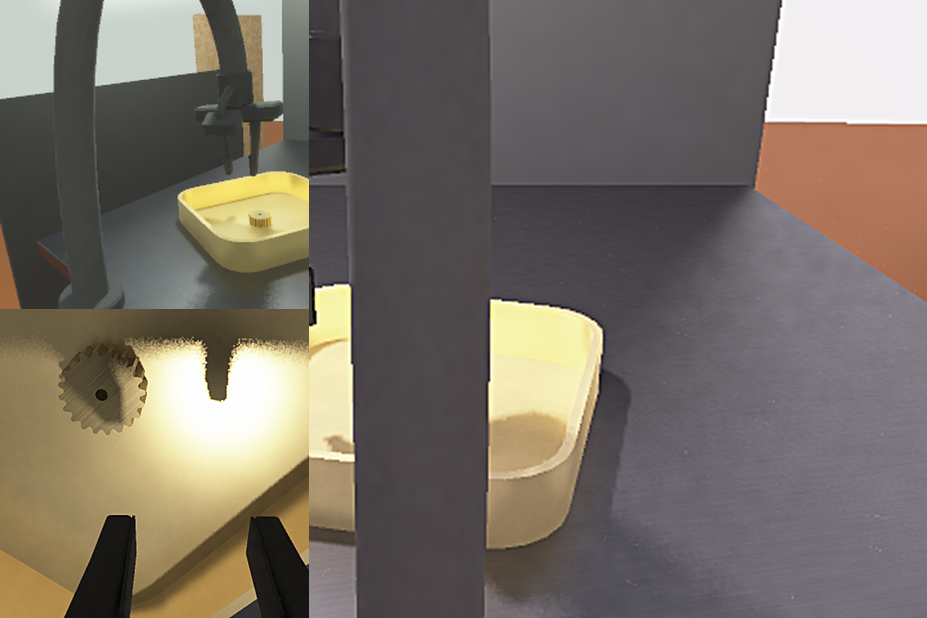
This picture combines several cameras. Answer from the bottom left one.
gripper move toward the gear at pixel x=109, y=377	left: 3.6 cm; up: 3.6 cm; forward: 6.9 cm
